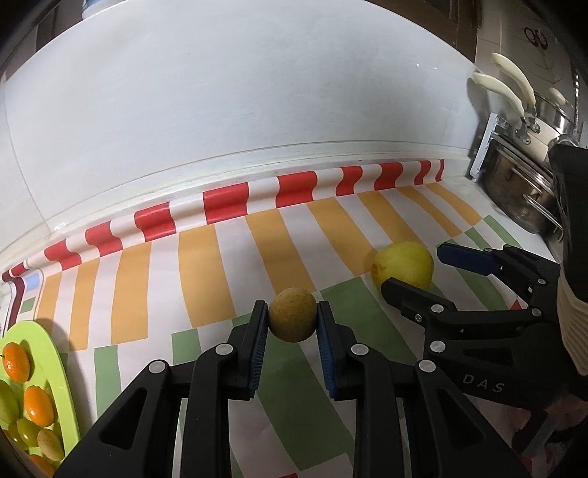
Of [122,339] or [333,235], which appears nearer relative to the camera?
[122,339]

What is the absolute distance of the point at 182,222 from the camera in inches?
8.18

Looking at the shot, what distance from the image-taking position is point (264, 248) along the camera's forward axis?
7.94 inches

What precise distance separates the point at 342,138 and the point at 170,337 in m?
0.264

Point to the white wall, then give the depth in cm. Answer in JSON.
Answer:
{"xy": [239, 110], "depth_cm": 17.6}

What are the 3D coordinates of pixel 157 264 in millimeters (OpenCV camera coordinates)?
(-124, 13, 183)

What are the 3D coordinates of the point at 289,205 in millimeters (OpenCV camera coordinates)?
(-2, -49, 245)

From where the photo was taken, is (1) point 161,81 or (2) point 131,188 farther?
(2) point 131,188

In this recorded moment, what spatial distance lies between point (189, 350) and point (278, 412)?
0.073m

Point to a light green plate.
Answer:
[48,368]

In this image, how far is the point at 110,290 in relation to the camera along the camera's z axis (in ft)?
0.521

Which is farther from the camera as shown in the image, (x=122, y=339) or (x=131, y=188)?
(x=131, y=188)

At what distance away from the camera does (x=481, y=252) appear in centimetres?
13.0

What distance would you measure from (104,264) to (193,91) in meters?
0.192

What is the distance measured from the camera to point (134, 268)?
0.584 feet

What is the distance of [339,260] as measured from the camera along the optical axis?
0.642 ft

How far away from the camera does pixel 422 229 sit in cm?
23.1

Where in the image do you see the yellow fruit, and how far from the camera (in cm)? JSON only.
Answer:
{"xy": [402, 267], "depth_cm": 14.2}

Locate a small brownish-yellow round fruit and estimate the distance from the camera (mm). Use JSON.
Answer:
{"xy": [292, 319], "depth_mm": 104}

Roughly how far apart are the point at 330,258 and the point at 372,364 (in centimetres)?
13.5

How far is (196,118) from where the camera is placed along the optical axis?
16.5 centimetres
